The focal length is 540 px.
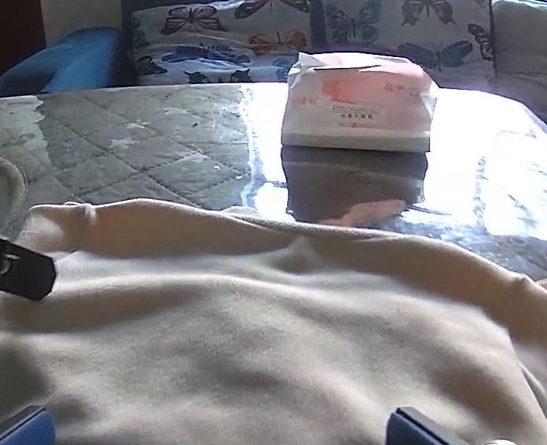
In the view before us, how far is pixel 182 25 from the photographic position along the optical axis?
174.3 cm

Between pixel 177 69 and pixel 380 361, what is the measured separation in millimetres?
1557

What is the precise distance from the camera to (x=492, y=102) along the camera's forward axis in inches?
22.06

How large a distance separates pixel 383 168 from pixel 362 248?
0.157 metres

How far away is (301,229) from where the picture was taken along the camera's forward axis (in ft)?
0.873

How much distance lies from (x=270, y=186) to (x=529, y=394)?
238mm

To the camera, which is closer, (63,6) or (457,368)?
(457,368)

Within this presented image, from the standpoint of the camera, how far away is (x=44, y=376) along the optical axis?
0.176 meters

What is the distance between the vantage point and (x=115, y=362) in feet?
0.615

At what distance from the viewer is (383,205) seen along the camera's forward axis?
0.343 meters

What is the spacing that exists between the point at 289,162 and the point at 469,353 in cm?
24.4

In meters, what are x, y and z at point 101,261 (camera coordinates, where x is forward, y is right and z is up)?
(0.251, -0.082, -0.018)

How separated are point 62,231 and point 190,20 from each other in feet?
5.380

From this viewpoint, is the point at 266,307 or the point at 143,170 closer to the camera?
the point at 266,307

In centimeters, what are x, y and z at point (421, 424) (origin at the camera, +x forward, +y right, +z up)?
(11.5, 3.5, -4.5)

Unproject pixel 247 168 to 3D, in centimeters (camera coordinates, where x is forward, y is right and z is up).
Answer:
(39.5, -1.8, 4.0)

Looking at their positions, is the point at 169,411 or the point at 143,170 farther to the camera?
the point at 143,170

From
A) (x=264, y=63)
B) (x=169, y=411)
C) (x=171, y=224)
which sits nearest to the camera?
(x=169, y=411)

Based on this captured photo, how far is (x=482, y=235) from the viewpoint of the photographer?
0.313 m

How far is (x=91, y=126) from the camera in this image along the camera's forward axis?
0.492 meters

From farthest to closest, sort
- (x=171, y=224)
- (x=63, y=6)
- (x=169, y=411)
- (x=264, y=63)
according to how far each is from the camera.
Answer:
(x=63, y=6) > (x=264, y=63) > (x=171, y=224) > (x=169, y=411)

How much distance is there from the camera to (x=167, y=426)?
16.2 centimetres

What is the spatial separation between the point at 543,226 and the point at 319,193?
152 millimetres
